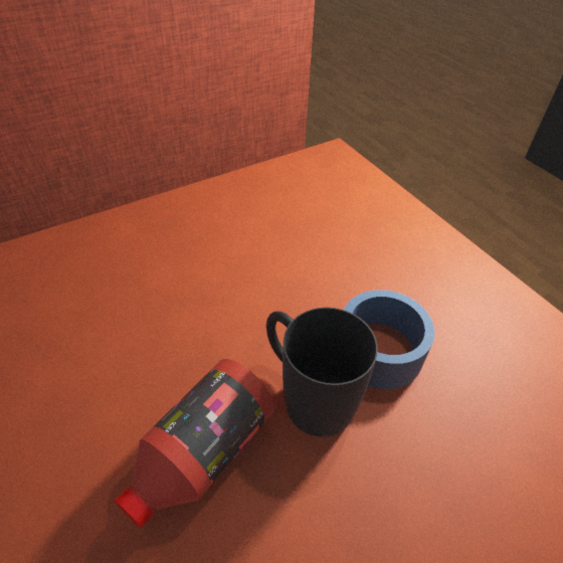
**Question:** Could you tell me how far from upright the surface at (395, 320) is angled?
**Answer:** 0°

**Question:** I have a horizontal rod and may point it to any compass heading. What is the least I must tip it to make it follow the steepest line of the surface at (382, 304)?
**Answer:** 90°

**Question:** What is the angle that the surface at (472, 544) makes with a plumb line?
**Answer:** 90°

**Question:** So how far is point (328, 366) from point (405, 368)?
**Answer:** 7.7 centimetres

